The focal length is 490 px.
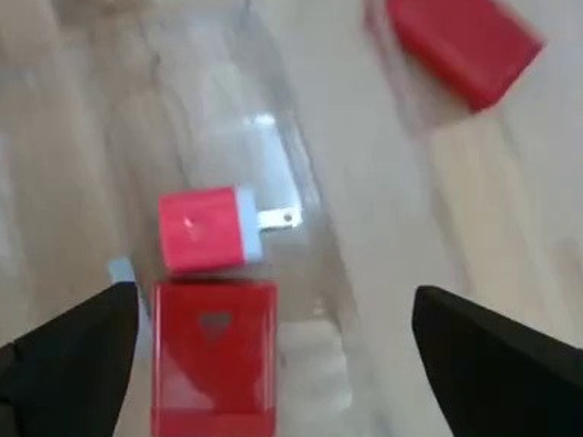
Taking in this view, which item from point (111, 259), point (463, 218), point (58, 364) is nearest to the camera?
point (58, 364)

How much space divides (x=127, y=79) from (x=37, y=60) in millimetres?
38

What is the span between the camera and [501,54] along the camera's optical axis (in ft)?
0.684

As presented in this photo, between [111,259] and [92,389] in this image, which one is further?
[111,259]

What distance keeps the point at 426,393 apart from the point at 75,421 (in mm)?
176

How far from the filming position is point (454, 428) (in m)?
0.095

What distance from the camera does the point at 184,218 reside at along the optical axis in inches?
6.59

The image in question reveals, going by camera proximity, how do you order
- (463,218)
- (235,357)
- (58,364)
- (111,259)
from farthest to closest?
(463,218) > (111,259) > (235,357) > (58,364)

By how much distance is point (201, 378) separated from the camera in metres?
0.144

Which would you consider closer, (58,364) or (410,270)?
(58,364)

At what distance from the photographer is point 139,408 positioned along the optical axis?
7.76 inches

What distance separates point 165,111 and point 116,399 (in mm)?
139

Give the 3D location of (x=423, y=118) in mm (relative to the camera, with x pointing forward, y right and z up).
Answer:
(219, 56, 43)

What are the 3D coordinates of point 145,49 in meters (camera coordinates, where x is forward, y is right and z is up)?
(0.201, -0.062, 0.071)

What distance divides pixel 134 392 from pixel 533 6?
0.238 meters

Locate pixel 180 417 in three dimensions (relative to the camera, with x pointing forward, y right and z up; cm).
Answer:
(14.2, -3.3, -5.9)

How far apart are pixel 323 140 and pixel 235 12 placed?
0.066 meters

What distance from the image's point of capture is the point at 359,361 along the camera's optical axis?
0.696 feet

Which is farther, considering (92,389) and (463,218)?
(463,218)

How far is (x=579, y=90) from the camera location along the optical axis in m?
0.229

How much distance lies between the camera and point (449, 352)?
3.74 inches

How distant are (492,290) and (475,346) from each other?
0.473 feet

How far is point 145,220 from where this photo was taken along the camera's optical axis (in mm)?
199
